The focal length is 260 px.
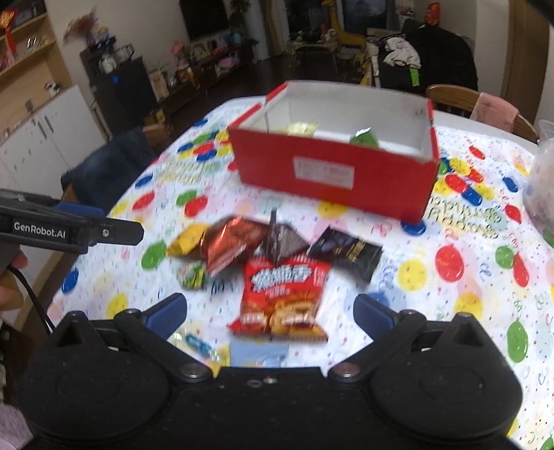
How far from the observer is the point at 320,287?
255 mm

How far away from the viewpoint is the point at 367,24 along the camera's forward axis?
3.092 meters

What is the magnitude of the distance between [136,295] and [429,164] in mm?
396

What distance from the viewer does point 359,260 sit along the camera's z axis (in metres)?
0.264

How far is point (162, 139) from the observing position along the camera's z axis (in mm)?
691

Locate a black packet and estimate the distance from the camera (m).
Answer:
(346, 253), 0.271 m

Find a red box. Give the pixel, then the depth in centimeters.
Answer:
(332, 173), 31.4 centimeters

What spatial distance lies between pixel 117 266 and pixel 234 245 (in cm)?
21.8

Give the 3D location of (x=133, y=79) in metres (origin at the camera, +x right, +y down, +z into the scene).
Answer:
(-1.261, -1.426, 1.781)

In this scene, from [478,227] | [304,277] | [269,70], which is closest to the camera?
[304,277]

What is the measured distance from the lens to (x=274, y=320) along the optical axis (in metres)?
0.231

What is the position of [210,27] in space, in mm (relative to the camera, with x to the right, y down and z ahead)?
(-925, -3137, 2857)

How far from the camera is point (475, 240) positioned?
0.900 feet

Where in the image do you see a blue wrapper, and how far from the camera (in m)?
(258, 353), 0.234 m

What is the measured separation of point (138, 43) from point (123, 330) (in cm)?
318.2

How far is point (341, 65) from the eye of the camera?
3.045 meters

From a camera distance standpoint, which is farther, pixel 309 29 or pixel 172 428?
pixel 309 29

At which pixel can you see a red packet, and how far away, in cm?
[286,298], 24.8 cm

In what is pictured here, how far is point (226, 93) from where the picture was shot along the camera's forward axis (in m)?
2.839

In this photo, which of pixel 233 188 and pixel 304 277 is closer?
pixel 304 277

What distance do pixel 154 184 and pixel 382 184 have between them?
41.2 centimetres
